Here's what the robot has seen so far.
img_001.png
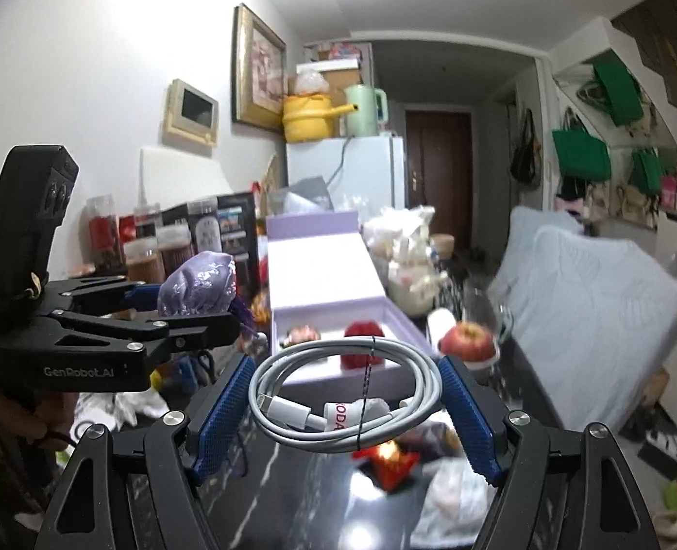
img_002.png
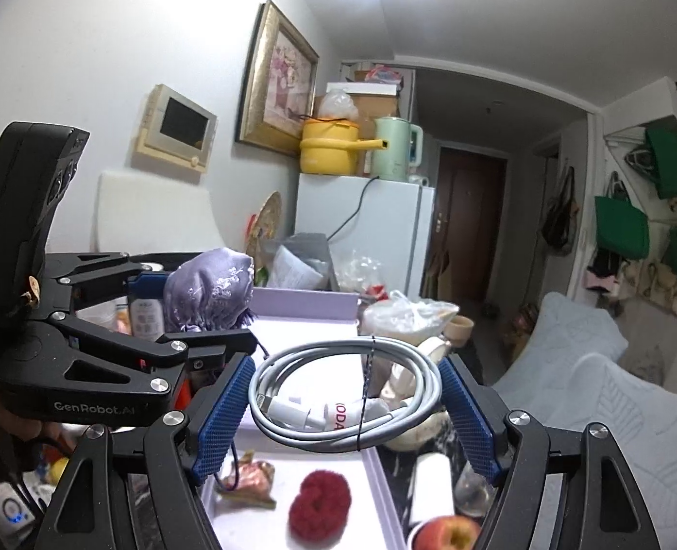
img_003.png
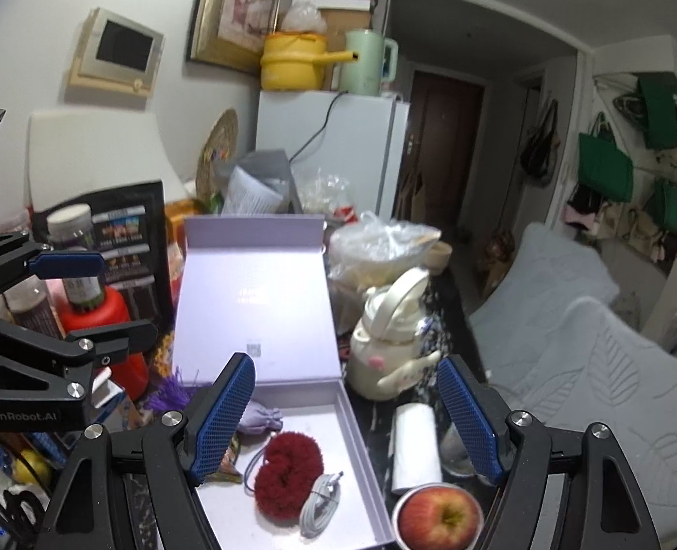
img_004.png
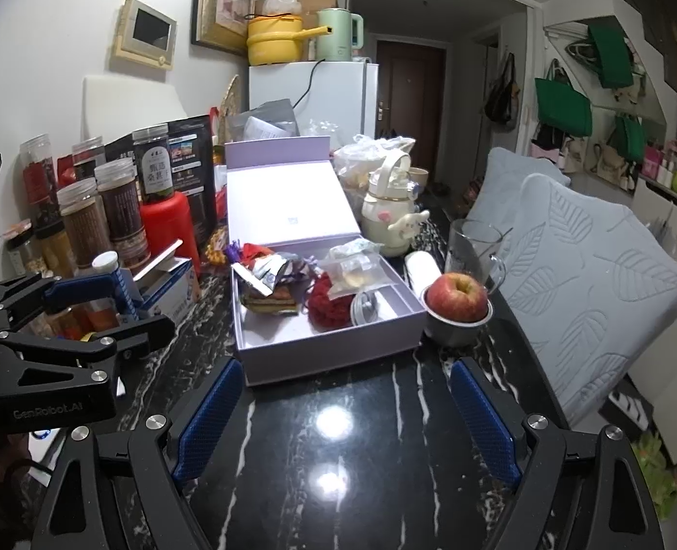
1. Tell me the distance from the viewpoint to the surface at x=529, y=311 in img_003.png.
0.687 meters.
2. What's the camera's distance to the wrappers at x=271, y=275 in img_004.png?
0.365 meters.
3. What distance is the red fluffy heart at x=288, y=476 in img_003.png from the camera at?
0.253 meters.
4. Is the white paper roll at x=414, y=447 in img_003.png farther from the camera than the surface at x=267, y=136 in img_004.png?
No.
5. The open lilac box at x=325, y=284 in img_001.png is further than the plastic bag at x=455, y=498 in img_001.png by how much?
0.410 meters.
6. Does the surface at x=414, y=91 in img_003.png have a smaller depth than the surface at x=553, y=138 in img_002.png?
No.
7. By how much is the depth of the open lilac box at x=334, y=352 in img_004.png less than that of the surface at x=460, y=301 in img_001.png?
0.346 meters.
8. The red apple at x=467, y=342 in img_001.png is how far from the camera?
0.363 meters.
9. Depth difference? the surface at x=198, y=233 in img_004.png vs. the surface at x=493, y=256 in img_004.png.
0.123 meters.
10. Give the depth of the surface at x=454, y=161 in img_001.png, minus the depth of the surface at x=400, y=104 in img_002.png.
2.110 meters.
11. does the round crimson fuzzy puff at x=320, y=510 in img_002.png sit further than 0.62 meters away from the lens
No.
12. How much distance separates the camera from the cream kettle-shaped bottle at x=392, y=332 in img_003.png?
0.349 meters.
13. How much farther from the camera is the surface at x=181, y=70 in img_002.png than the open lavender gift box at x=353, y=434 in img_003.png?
0.184 meters.
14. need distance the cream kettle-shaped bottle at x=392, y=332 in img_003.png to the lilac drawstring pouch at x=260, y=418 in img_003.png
0.191 meters.
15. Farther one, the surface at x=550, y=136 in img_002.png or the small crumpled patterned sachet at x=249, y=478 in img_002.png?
The surface at x=550, y=136 in img_002.png.
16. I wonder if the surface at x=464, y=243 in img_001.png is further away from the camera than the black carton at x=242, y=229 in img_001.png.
Yes.
